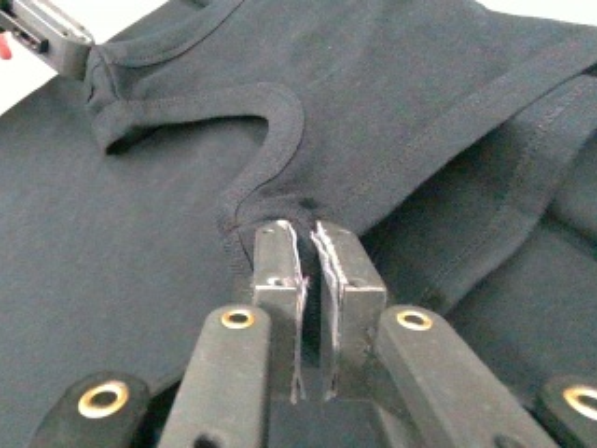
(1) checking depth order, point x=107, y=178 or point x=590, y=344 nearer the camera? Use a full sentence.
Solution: Of point x=107, y=178 and point x=590, y=344, the lower depth value goes to point x=590, y=344.
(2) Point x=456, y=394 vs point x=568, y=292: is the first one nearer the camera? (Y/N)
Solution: Y
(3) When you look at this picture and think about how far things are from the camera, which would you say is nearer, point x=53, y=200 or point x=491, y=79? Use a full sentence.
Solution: Weighing point x=53, y=200 against point x=491, y=79 for camera distance, the nearer is point x=491, y=79.
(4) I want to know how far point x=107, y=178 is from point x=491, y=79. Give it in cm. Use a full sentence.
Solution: In the real scene, point x=107, y=178 and point x=491, y=79 are separated by 19.9 centimetres, point to point.
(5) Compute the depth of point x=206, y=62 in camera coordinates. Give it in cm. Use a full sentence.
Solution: Along the camera's viewing axis, point x=206, y=62 is 24.2 centimetres out.
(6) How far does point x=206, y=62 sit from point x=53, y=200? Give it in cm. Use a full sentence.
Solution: Going straight from point x=53, y=200 to point x=206, y=62 covers 12.2 centimetres.
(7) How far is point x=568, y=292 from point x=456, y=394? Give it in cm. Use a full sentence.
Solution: Point x=568, y=292 and point x=456, y=394 are 11.9 centimetres apart.
